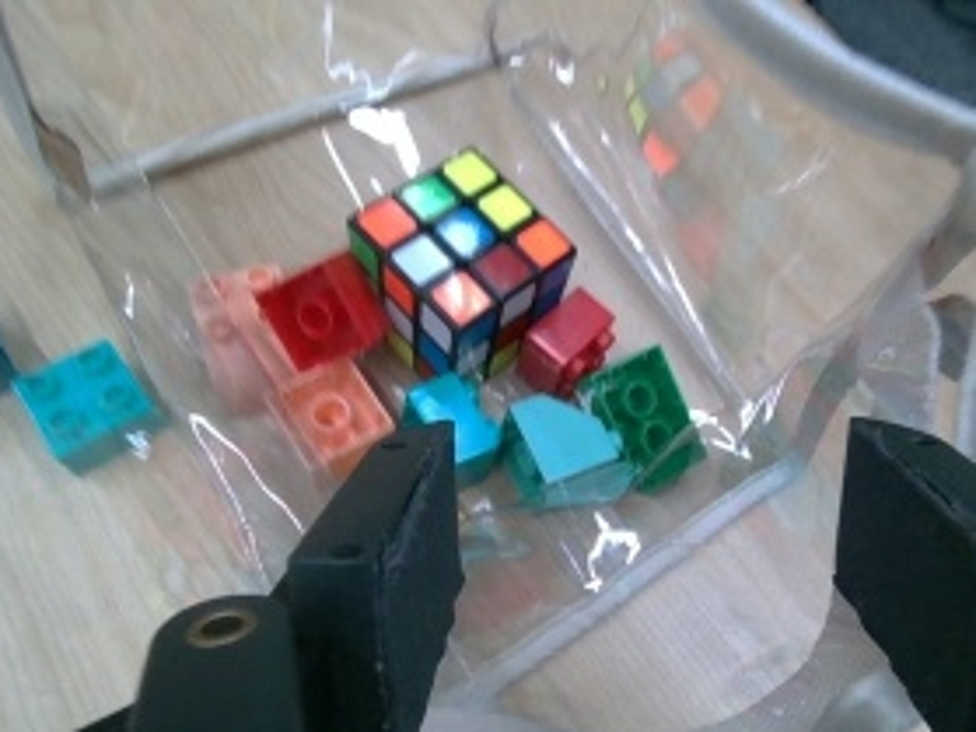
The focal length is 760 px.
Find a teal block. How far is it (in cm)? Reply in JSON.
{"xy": [568, 467], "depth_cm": 25.9}
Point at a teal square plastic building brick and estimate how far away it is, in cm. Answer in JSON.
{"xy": [89, 408], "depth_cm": 24.5}
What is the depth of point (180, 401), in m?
0.270
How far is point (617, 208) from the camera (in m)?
0.346
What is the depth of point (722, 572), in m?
0.290
